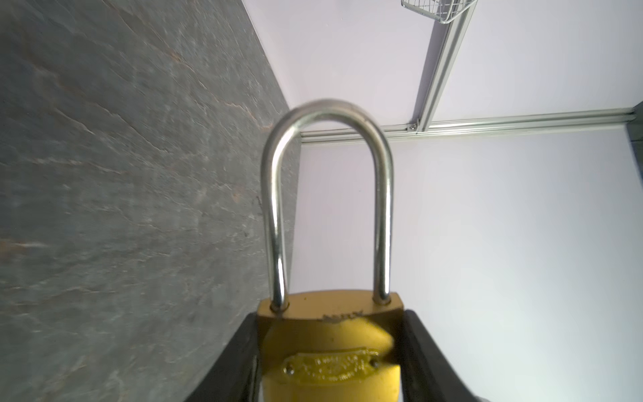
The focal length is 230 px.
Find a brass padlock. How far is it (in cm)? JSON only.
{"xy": [329, 352], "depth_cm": 7.6}
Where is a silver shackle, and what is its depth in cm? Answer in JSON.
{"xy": [327, 109], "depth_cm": 7.1}
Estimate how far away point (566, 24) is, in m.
0.432
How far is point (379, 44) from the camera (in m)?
0.495
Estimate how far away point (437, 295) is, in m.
0.603
